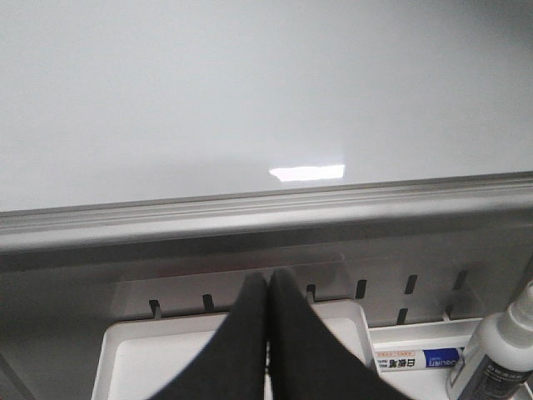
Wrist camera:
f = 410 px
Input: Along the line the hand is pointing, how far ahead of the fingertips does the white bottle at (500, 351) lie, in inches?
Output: About 4.3 inches.
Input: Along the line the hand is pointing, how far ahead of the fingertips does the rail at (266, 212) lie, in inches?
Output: About 3.7 inches.
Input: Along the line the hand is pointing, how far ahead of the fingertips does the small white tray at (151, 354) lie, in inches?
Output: About 6.1 inches.
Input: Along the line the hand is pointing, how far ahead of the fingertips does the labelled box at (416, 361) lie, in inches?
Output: About 6.7 inches.
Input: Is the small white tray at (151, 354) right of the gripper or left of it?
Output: Confirmed: left.
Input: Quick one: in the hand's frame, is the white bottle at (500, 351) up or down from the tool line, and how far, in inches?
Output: For the arm to point straight at the white bottle at (500, 351), its up/down shift in the gripper's frame is 4.6 inches down.
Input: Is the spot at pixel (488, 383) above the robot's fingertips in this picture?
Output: No.
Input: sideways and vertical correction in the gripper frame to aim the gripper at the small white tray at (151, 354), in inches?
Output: It's 3.5 inches left and 6.2 inches down in the gripper's frame.
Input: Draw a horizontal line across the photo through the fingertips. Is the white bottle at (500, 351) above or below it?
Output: In the photo, the white bottle at (500, 351) is below the fingertips.
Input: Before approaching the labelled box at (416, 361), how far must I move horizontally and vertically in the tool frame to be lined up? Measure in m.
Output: To center the labelled box at (416, 361) on the tool axis, the gripper moves 0.125 metres right and 0.182 metres down.
